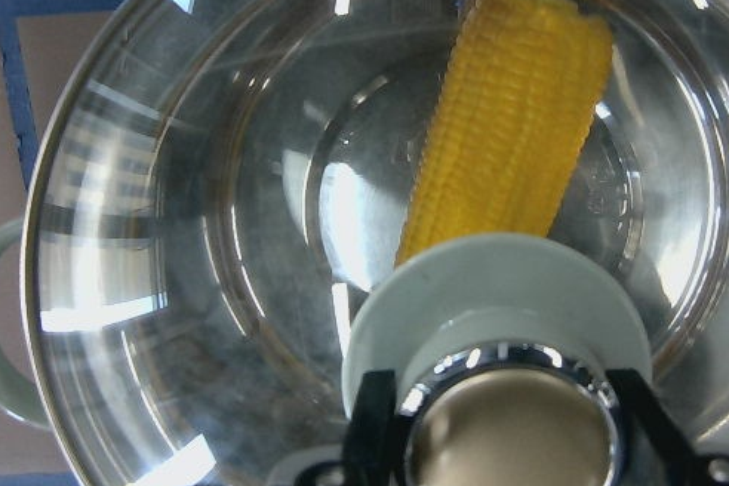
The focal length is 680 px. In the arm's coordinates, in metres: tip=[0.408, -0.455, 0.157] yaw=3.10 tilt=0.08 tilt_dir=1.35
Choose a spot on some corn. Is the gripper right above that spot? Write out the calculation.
Corn: pixel (529, 61)
Spot straight below the gripper: (501, 406)
Offset right in the picture ≈ 0.013 m
Offset up in the picture ≈ 0.078 m
Picture right, in the arm's axes = (cos(yaw), sin(yaw)) = (cos(3.10), sin(3.10)) = (-0.999, 0.042)
Picture up, in the arm's axes = (-sin(yaw), cos(yaw)) = (-0.042, -0.999)
Move = offset right * picture right + offset up * picture up = 0.013 * (-0.999, 0.042) + 0.078 * (-0.042, -0.999) = (-0.016, -0.077) m
Goal = tip + move = (0.408, -0.455) + (-0.016, -0.077) = (0.392, -0.532) m
Distance to move = sqrt((-0.016)^2 + (-0.077)^2) = 0.079 m
Lined up (within 0.02 m)? 0.079 >= 0.02, so no
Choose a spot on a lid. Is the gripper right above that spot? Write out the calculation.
Lid: pixel (233, 145)
Spot straight below the gripper: (501, 406)
Offset right in the picture ≈ -0.086 m
Offset up in the picture ≈ 0.049 m
Picture right, in the arm's axes = (cos(yaw), sin(yaw)) = (cos(3.10), sin(3.10)) = (-0.999, 0.042)
Picture up, in the arm's axes = (-sin(yaw), cos(yaw)) = (-0.042, -0.999)
Move = offset right * picture right + offset up * picture up = -0.086 * (-0.999, 0.042) + 0.049 * (-0.042, -0.999) = (0.084, -0.053) m
Goal = tip + move = (0.408, -0.455) + (0.084, -0.053) = (0.492, -0.508) m
Distance to move = sqrt(0.084^2 + (-0.053)^2) = 0.099 m
Lined up (within 0.02 m)? 0.099 >= 0.02, so no
